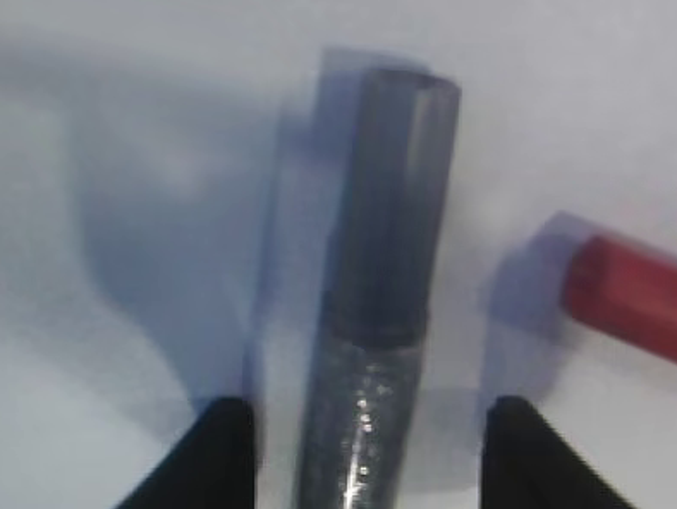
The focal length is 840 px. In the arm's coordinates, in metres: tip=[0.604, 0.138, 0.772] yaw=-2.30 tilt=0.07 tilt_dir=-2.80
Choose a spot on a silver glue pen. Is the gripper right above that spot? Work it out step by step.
Silver glue pen: at (361, 417)
Where the gripper would land: (369, 457)
Offset right in the image ≈ -0.001 m
Offset up in the image ≈ 0.012 m
Image right, in the arm's axes = (cos(yaw), sin(yaw)) = (cos(-2.30), sin(-2.30)) = (-0.666, -0.746)
Image up, in the arm's axes = (-sin(yaw), cos(yaw)) = (0.746, -0.666)
Move = offset right × image right + offset up × image up = -0.001 × (-0.666, -0.746) + 0.012 × (0.746, -0.666) = (0.010, -0.007) m
Target = tip + move = (0.604, 0.138) + (0.010, -0.007) = (0.614, 0.131) m
Distance to move = √(0.010² + (-0.007)²) = 0.012 m
Lined up (within 0.02 m)? 0.012 < 0.02, so yes
